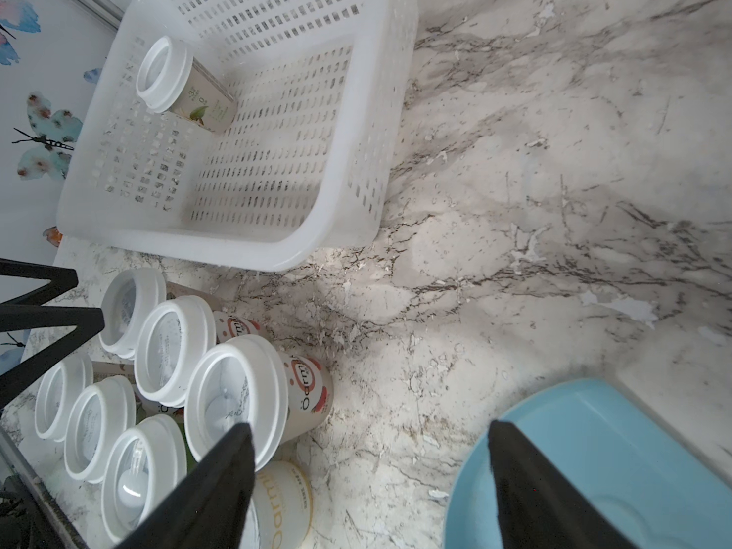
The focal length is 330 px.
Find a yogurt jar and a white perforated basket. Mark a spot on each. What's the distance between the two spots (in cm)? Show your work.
Yogurt jar: pixel (177, 88), depth ≈ 32.3 cm
White perforated basket: pixel (302, 32), depth ≈ 33.5 cm
Gap across the image ≈ 13.3 cm
Depth gap = 33.5 - 32.3 = 1.2 cm
Total distance = √(gap across the image² + depth gap²) = √(13.3² + 1.2²) = 13.4 cm
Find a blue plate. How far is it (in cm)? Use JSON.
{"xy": [652, 489], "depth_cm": 14.7}
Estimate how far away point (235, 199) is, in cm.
35.2
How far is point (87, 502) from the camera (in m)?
0.37
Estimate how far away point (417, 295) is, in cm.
22.8
